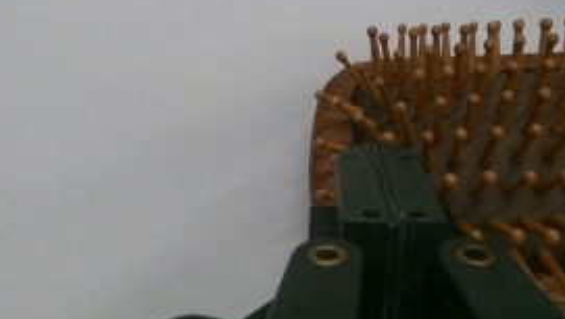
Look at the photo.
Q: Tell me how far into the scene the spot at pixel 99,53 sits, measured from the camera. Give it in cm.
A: 19.5 cm
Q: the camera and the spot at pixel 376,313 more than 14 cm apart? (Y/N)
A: N
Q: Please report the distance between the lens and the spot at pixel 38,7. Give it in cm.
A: 21.7 cm
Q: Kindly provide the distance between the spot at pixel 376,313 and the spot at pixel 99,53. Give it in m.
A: 0.166 m
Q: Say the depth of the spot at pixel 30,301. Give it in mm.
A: 138 mm
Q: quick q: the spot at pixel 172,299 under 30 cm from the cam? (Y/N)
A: Y
